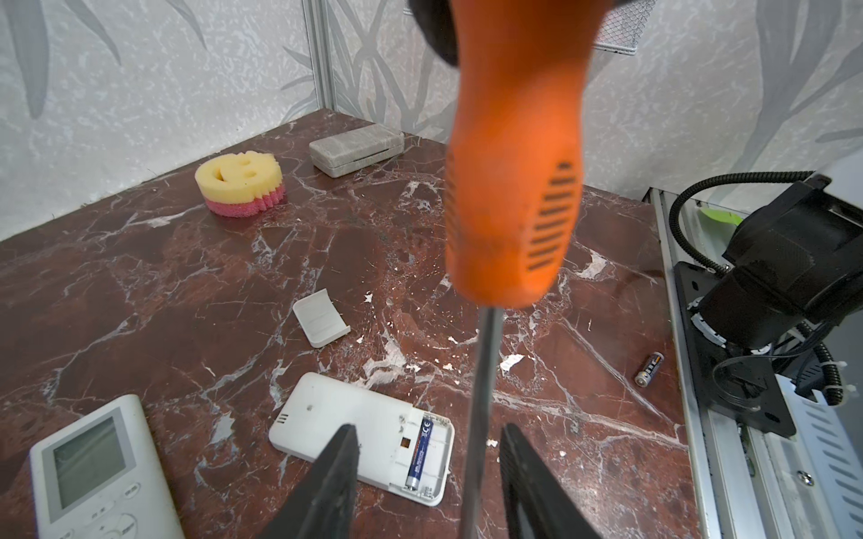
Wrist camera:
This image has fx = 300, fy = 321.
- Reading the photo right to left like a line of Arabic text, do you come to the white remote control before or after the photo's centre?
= after
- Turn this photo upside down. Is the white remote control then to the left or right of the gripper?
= right
